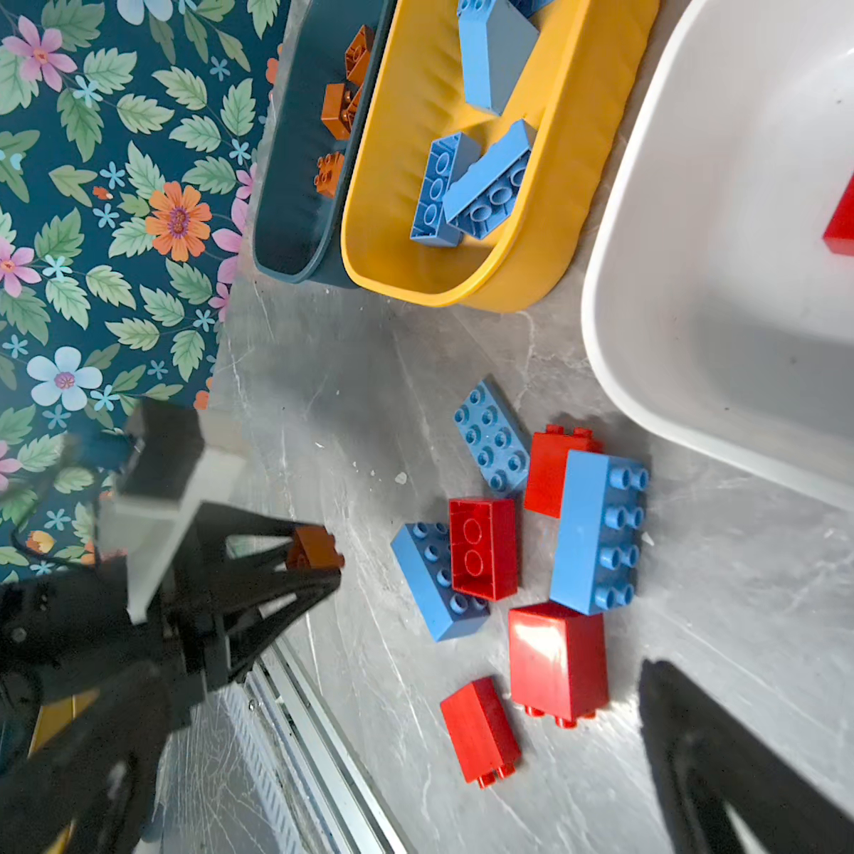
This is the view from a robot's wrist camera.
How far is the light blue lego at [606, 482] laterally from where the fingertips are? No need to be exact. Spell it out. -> Right by nine centimetres.
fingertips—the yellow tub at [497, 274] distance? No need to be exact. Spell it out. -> Eighteen centimetres.
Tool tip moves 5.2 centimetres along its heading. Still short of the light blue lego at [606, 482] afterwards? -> Yes.
